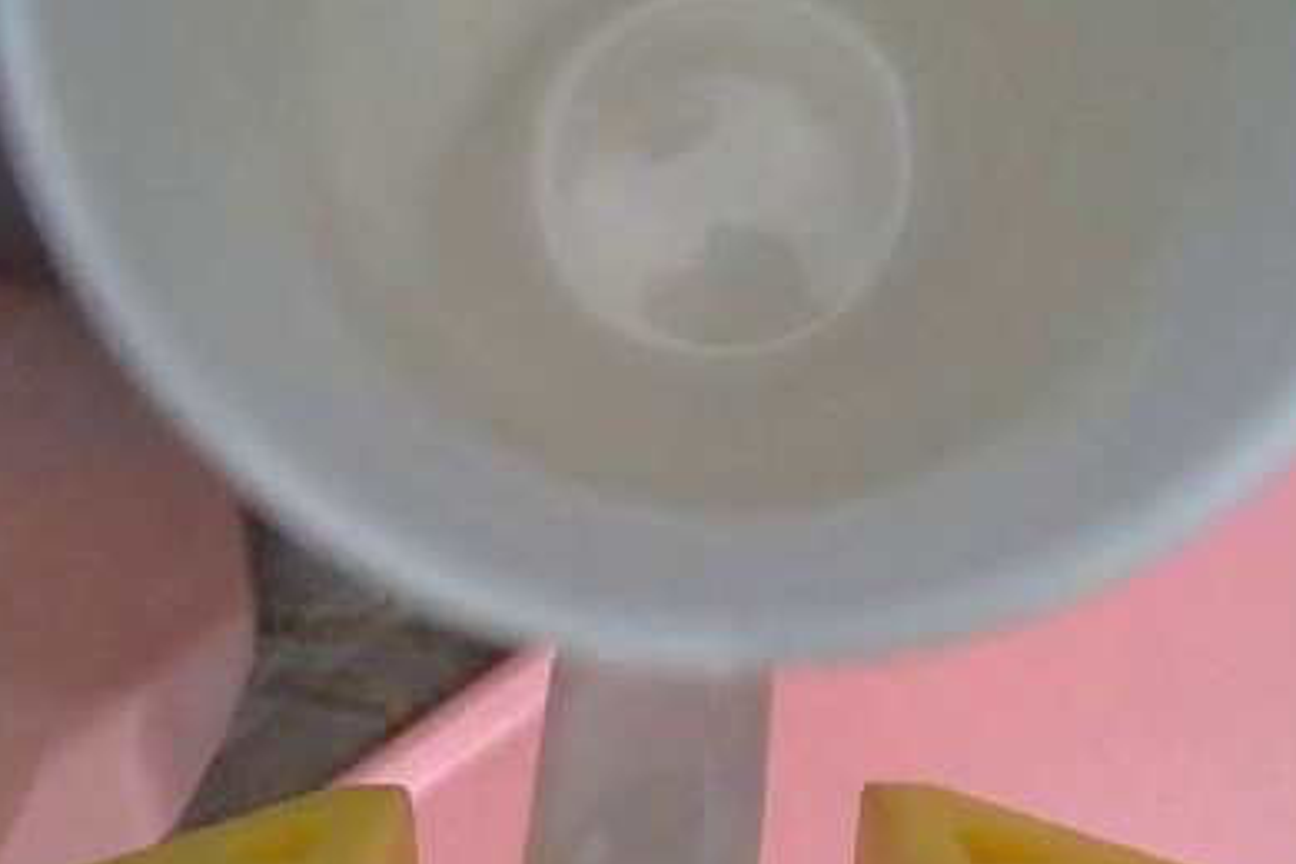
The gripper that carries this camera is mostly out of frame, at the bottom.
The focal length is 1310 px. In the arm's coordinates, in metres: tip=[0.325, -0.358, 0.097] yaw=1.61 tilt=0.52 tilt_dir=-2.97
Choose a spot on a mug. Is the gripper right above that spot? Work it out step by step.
Mug: pixel (749, 108)
Spot straight below the gripper: (673, 684)
Error right in the image ≈ 0.010 m
Error up in the image ≈ 0.068 m
Image right, in the arm's axes = (cos(yaw), sin(yaw)) = (cos(1.61), sin(1.61)) = (-0.039, 0.999)
Image up, in the arm's axes = (-sin(yaw), cos(yaw)) = (-0.999, -0.039)
Move = error right · image right + error up · image up = 0.010 · (-0.039, 0.999) + 0.068 · (-0.999, -0.039) = (-0.068, 0.007) m
Goal = tip + move = (0.325, -0.358) + (-0.068, 0.007) = (0.257, -0.351) m
Length of the move = √((-0.068)² + 0.007²) = 0.068 m
Lined up (within 0.02 m)? 0.068 ≥ 0.02, so no
